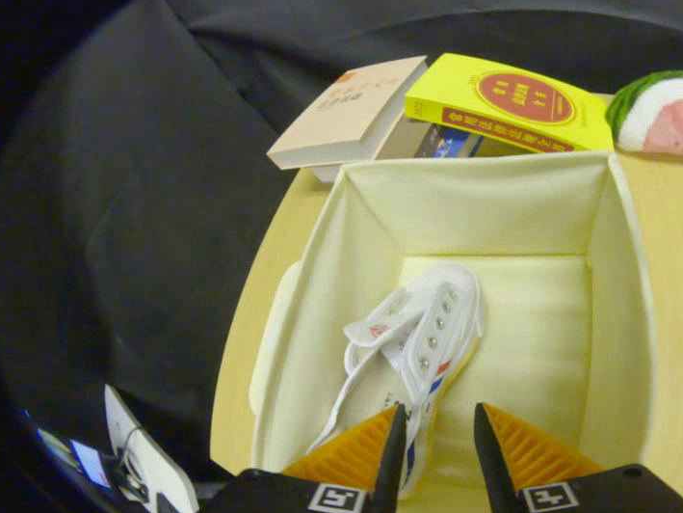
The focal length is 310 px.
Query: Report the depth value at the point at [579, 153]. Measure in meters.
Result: Estimated at 0.123 meters.
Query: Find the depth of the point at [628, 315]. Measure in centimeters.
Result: The camera is 9.8 centimeters from the point at [628, 315].
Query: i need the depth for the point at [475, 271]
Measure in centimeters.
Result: About 26.7 centimeters from the camera.
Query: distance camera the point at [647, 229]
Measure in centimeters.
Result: Approximately 20.4 centimeters.
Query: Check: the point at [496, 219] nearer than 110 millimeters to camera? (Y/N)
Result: N
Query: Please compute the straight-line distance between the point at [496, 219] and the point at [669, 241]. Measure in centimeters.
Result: approx 21.9 centimeters
